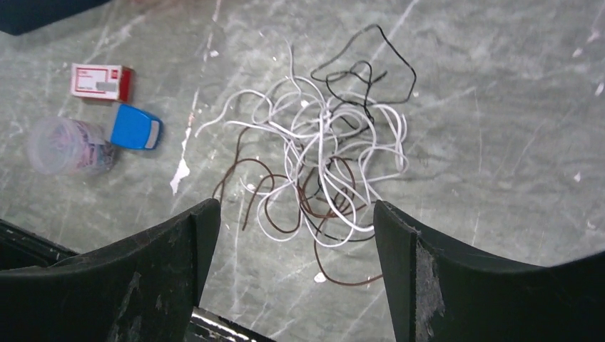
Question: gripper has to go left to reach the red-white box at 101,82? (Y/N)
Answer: Y

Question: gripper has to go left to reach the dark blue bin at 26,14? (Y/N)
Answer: Y

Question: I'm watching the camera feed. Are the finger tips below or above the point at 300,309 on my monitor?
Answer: above

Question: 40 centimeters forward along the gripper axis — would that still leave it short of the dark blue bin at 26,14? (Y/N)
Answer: N

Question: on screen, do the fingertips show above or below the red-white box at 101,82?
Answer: below

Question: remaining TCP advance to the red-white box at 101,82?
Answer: approximately 20.5 centimeters

